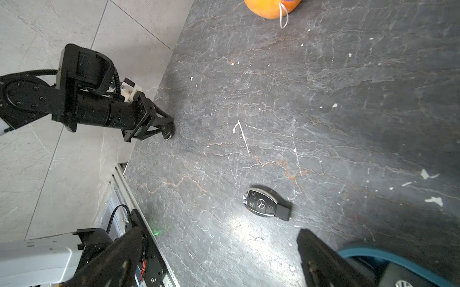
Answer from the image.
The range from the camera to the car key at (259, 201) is 24.9 cm.
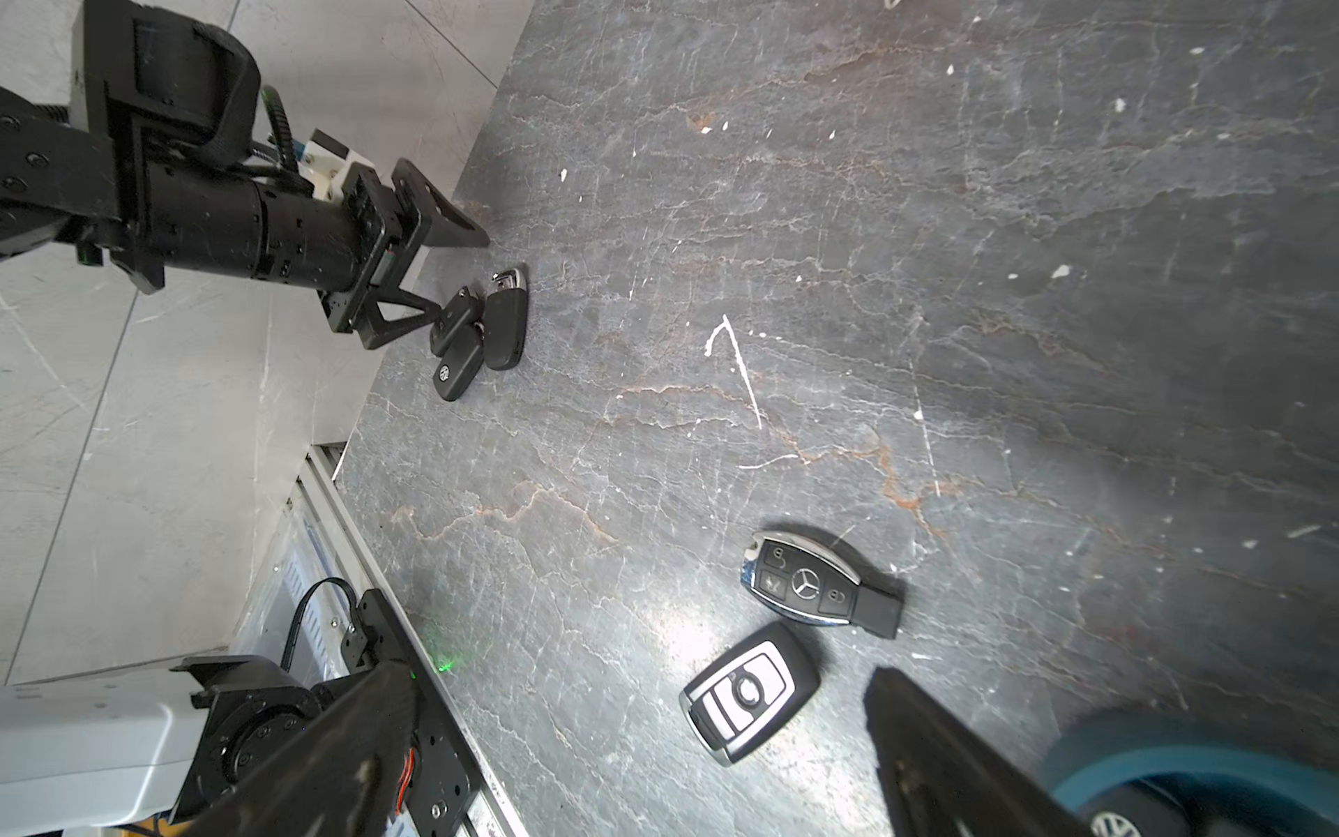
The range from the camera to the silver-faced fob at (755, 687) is 22.8 cm.
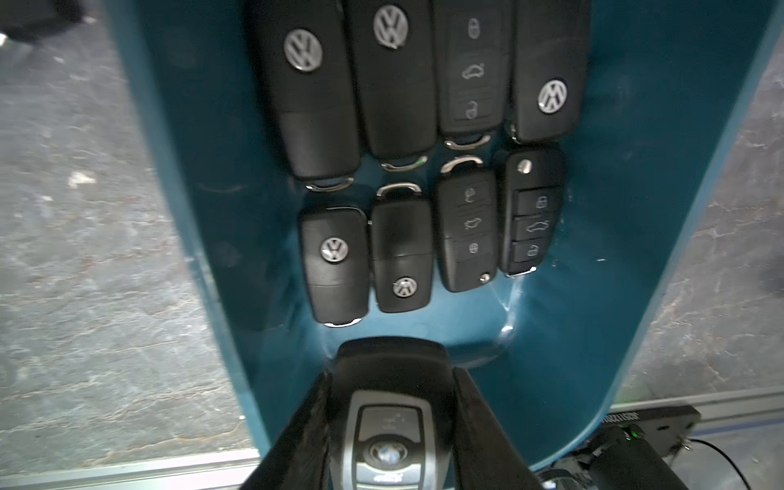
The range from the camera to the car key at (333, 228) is 12.5 cm.
